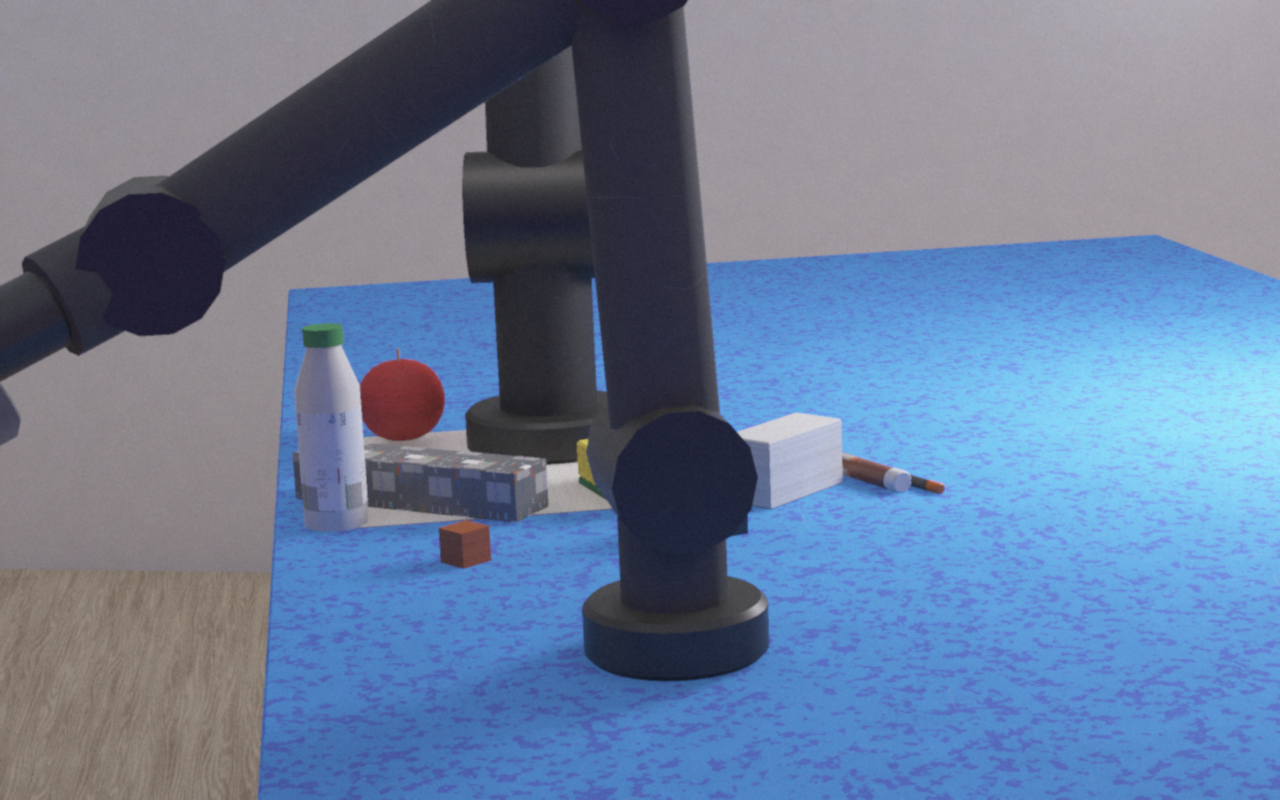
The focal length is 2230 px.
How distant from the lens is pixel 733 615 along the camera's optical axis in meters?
1.311

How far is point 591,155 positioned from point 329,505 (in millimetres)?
481

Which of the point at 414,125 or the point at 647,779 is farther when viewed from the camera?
the point at 414,125

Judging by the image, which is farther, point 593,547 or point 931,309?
point 931,309

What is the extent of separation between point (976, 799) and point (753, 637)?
0.235 metres

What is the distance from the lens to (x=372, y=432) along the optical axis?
197.5cm

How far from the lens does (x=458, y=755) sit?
120.5 cm

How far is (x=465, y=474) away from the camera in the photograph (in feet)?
5.477

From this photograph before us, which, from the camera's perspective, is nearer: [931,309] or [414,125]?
[414,125]

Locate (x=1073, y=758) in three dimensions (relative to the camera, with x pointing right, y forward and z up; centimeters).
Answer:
(22.7, 116.5, -18.8)

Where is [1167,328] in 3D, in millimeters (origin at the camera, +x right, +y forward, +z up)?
(543, 2291, 74)

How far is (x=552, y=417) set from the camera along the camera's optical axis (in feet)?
6.038

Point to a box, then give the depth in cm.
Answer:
(451, 482), 167.7 cm

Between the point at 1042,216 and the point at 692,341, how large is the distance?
9.655 ft

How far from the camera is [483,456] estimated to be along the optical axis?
5.589 feet

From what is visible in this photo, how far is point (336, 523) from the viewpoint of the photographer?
5.425ft

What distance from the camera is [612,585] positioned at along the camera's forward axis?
137.9 cm

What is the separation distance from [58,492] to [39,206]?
59.6 centimetres
